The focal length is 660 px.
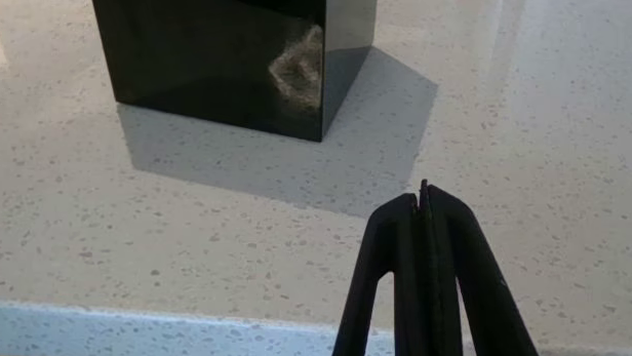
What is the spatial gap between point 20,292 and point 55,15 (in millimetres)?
252

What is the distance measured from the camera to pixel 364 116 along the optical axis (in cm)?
39.9

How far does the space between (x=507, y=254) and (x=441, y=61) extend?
183 millimetres

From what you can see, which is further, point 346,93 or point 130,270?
point 346,93

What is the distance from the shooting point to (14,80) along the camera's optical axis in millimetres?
418

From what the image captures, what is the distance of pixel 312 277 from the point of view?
300 millimetres

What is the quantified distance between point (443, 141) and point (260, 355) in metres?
0.168

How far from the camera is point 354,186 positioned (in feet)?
1.144

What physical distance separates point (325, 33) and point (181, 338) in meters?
0.161

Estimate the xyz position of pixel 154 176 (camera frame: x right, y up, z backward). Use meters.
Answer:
(-0.083, 0.000, -0.352)

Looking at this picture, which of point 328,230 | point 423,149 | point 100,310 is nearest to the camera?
point 100,310

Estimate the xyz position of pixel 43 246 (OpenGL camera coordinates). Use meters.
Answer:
(-0.125, -0.032, -0.313)

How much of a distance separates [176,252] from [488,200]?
0.160 metres

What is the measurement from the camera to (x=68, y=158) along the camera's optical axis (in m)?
0.362

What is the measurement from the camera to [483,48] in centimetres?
47.1

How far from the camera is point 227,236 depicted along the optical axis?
0.319 metres

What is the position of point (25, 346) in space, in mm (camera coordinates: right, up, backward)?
(-128, -75, -297)

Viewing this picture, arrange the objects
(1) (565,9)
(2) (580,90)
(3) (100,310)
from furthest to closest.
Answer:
(1) (565,9)
(2) (580,90)
(3) (100,310)

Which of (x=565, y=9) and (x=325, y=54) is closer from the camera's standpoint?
(x=325, y=54)

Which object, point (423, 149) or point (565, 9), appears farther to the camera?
point (565, 9)

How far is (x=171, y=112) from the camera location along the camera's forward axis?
0.395 metres

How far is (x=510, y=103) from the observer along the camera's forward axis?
16.37 inches

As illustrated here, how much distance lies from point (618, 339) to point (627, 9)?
34.8 cm
